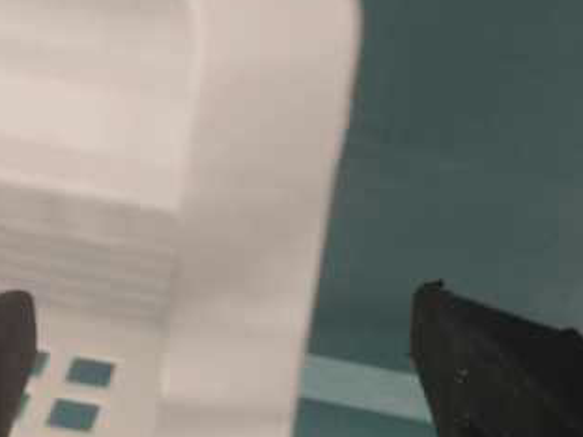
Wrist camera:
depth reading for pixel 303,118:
142 mm
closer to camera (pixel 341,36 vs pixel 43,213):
Pixel 341,36
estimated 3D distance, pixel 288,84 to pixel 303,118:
4 mm
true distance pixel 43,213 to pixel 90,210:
11 mm
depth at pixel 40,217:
275 mm
